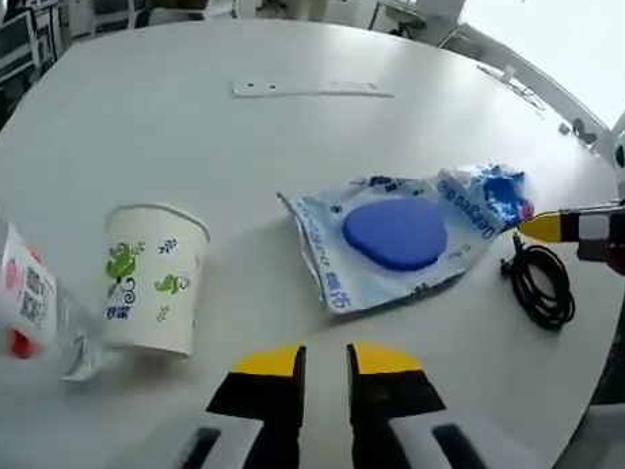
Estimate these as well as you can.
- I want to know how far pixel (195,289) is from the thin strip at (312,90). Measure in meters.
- The estimated distance from the thin strip at (312,90) to pixel (195,289) is 0.364 metres.
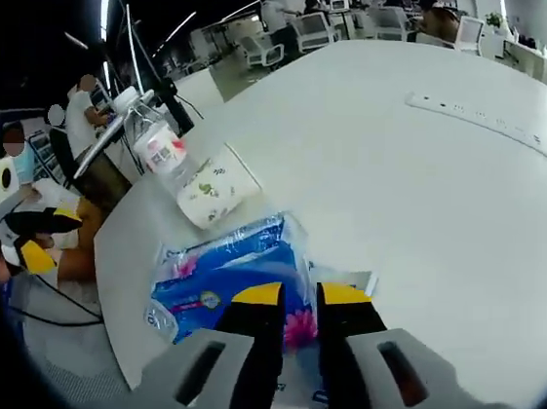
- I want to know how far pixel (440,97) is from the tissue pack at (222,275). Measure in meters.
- The estimated distance from the tissue pack at (222,275) to pixel (440,97) is 0.395 metres.
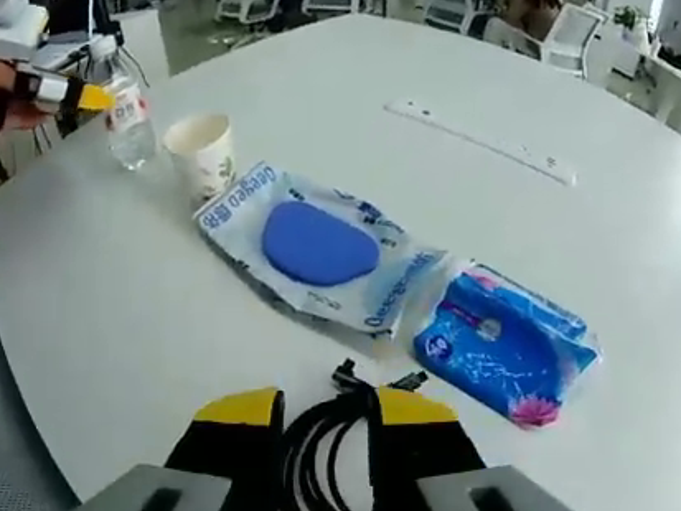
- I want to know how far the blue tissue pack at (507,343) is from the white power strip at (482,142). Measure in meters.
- The estimated distance from the white power strip at (482,142) to the blue tissue pack at (507,343) is 0.296 metres.
